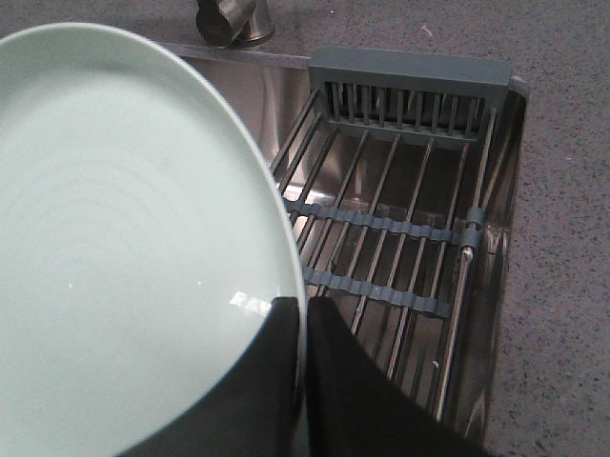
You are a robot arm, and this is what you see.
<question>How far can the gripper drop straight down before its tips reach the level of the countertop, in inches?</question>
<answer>6.5</answer>
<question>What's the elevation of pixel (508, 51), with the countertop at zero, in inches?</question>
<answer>0.0</answer>
